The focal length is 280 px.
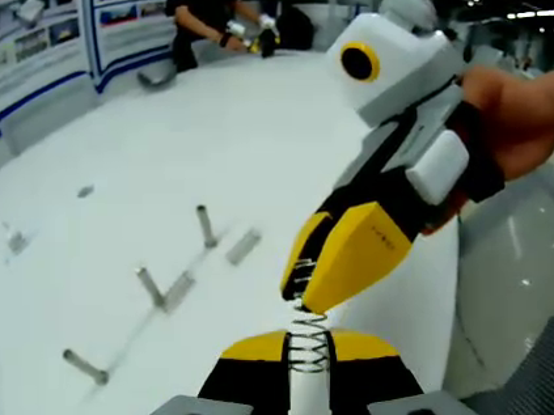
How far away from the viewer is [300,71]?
107.8cm

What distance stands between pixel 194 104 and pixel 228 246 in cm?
58.7

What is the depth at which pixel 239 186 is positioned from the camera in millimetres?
422

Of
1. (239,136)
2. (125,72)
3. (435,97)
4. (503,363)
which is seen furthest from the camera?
(125,72)

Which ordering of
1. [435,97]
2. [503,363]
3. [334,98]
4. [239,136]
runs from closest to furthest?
[435,97] → [503,363] → [239,136] → [334,98]

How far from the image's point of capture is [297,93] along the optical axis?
80.2 centimetres

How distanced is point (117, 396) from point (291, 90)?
859 millimetres

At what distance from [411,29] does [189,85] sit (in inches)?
39.27

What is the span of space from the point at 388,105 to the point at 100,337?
0.333 meters

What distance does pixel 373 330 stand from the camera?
234 millimetres

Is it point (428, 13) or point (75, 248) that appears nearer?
point (428, 13)

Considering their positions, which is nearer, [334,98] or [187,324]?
[187,324]

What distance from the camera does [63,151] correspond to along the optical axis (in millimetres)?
593

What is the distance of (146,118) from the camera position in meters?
0.700

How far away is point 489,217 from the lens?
0.953ft

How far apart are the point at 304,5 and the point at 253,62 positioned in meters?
1.647

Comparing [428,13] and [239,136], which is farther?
[239,136]

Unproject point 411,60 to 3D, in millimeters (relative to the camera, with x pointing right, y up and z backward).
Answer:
(71, 79, -121)

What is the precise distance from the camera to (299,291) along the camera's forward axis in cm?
12.3

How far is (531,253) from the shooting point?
21.4cm

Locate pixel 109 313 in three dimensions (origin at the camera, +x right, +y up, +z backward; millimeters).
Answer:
(-187, -116, -250)

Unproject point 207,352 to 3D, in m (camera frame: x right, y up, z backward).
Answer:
(-0.066, -0.132, -0.225)

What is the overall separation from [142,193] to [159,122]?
325 mm
